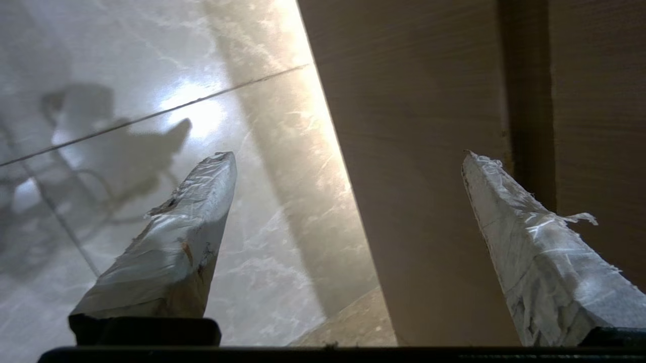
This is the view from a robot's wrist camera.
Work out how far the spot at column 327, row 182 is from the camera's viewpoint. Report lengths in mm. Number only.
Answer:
718
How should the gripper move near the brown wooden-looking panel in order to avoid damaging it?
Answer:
Slowly, without scraping the surface
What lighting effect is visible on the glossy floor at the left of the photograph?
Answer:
A bright reflected glare
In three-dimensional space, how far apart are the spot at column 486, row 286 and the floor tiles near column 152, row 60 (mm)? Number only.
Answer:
569
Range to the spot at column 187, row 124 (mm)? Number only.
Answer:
566
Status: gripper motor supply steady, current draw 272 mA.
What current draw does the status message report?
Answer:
The reported current draw is 272 mA.
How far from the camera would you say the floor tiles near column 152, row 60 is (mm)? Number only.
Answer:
523
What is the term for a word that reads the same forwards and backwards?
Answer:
A palindrome
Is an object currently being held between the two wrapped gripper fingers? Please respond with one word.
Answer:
No
